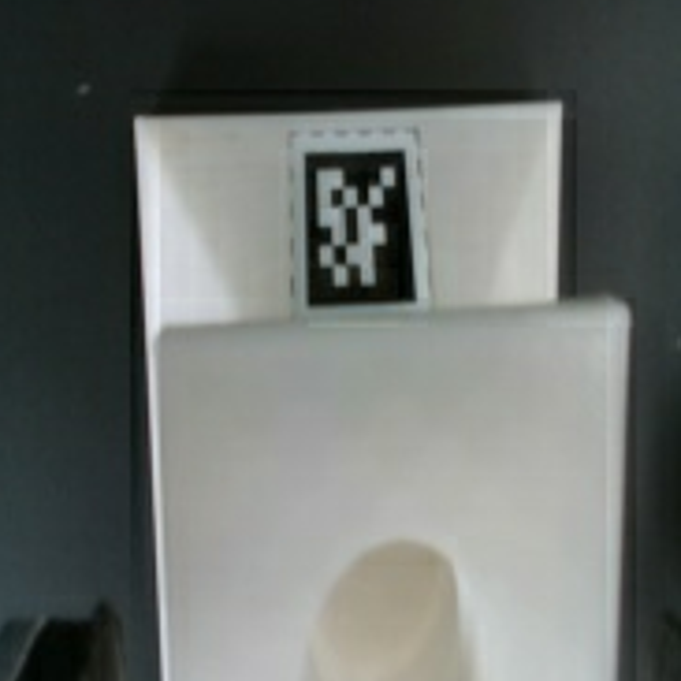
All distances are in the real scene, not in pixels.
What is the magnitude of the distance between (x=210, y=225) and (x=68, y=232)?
3.0cm

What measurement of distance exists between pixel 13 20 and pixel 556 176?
11.7 cm

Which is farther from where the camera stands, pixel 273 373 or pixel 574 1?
pixel 574 1

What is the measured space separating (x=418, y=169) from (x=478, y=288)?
0.023m

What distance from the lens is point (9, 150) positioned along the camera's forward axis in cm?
12.4

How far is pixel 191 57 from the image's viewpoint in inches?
4.92

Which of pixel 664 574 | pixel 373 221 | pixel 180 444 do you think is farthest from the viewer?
pixel 664 574

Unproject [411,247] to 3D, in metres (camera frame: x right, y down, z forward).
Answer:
(0.014, -0.010, 0.117)

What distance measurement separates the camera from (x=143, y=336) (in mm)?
130

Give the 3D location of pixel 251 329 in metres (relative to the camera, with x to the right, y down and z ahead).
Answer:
(-0.011, -0.001, 0.070)

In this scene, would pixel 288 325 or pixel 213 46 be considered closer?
pixel 288 325

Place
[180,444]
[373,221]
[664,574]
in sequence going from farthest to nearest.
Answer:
1. [664,574]
2. [373,221]
3. [180,444]

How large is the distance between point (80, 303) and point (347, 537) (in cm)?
8.3

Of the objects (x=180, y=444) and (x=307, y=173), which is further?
(x=307, y=173)

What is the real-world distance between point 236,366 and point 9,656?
0.113ft

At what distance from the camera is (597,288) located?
136mm

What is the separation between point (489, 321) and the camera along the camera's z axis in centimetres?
7.0

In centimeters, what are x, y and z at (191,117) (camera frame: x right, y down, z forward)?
(-3.1, -2.7, 12.5)

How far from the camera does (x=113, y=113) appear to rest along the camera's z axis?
0.410ft

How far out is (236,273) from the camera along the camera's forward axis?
12.7 cm

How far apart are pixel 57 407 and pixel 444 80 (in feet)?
0.309

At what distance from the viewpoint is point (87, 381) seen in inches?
5.12

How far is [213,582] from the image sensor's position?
70mm
